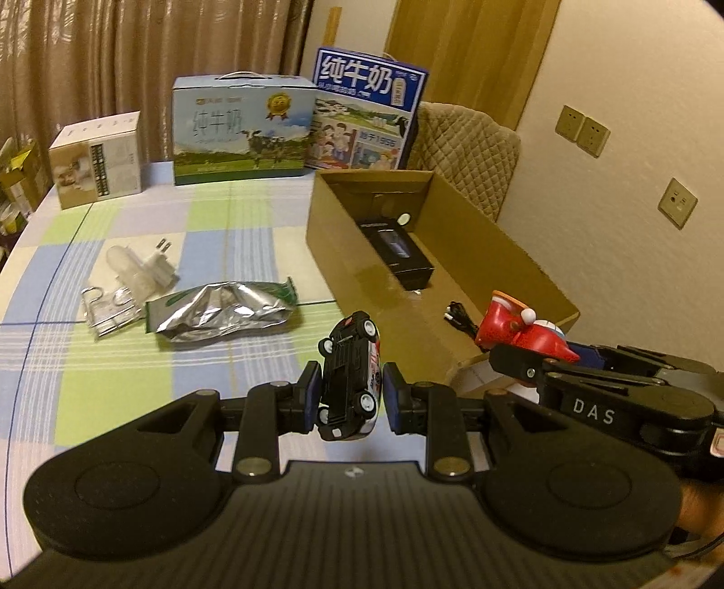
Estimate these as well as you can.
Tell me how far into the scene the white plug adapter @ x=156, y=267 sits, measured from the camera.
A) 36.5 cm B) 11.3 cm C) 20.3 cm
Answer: A
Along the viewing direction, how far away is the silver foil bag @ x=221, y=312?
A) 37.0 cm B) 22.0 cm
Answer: A
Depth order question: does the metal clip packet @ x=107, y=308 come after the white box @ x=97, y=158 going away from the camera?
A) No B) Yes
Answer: A
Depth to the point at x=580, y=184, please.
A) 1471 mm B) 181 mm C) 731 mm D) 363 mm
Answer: C
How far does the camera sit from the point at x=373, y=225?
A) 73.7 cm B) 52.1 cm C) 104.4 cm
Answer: B
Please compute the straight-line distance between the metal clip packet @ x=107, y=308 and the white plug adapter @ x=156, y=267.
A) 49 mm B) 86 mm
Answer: B
